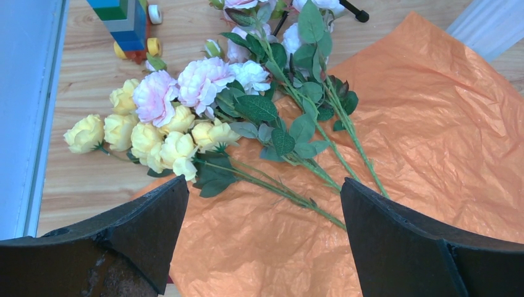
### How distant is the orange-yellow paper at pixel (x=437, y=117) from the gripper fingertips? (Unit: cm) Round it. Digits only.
34

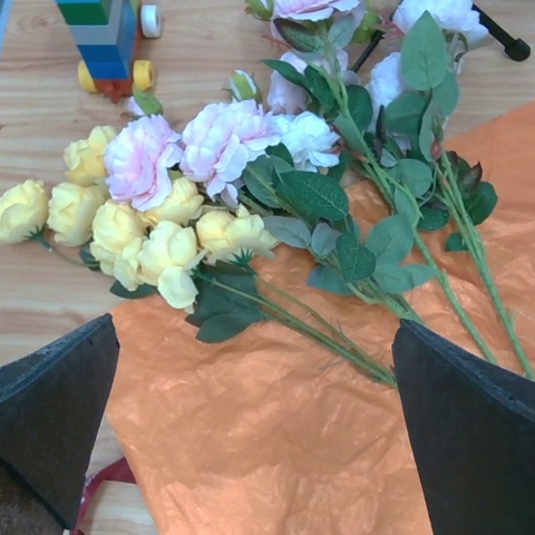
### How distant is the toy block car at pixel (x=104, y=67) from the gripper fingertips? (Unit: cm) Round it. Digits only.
34

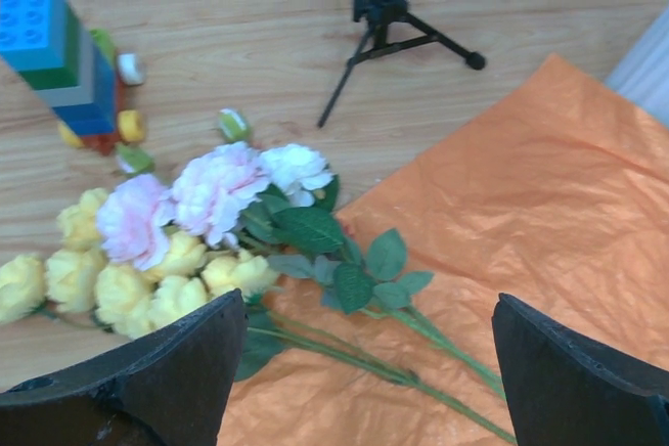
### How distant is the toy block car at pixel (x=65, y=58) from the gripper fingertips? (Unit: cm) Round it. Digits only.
31

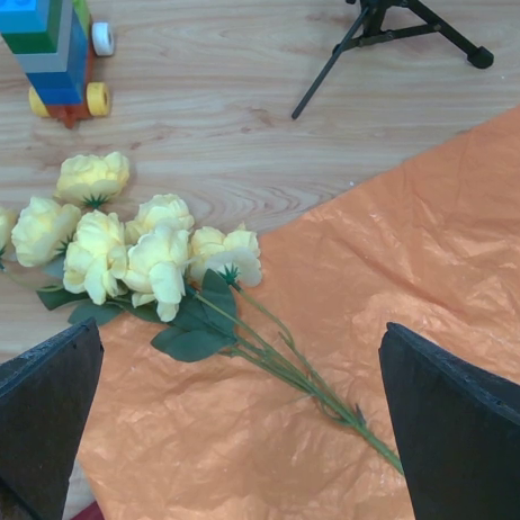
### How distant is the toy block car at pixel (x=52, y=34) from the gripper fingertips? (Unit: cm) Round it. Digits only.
29

